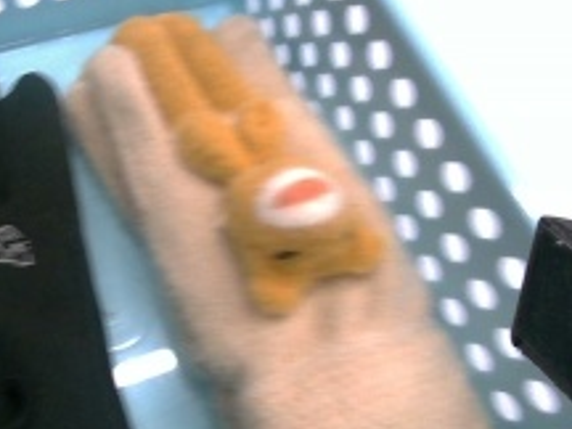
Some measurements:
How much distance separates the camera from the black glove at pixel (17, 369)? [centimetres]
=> 14.8
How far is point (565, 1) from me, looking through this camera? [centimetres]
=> 32.1
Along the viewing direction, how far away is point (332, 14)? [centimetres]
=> 20.1
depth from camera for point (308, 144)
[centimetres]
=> 19.0
